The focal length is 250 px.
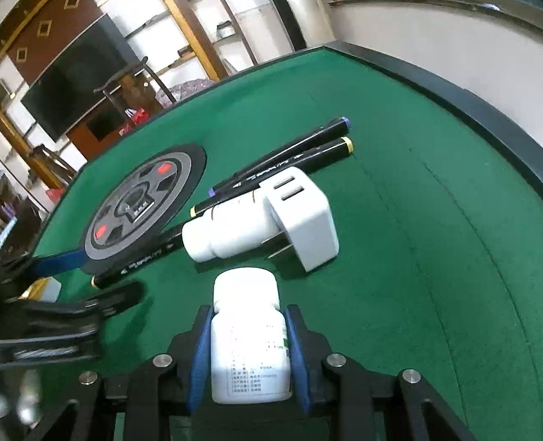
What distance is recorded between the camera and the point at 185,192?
0.25 meters

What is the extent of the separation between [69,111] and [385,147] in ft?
8.38

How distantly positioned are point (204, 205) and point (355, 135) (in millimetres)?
149

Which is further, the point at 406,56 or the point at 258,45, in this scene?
the point at 258,45

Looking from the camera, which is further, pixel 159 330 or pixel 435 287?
pixel 159 330

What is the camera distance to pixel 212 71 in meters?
1.78

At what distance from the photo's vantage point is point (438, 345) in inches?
3.52

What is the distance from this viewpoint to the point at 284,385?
80 millimetres

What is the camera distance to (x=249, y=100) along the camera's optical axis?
386 millimetres

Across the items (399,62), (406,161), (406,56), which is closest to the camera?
(406,161)

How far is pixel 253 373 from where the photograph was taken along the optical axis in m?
0.08

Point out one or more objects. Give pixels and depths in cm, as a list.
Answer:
- white pill bottle (249,346): 8.5 cm

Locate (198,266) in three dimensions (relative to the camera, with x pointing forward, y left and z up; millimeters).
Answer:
(177, 53, -33)

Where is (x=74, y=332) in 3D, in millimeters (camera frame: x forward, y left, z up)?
(93, 103, -57)

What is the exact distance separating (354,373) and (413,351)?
51mm

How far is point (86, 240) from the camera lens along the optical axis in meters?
0.28

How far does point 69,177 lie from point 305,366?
1.58m

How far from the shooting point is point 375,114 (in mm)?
232
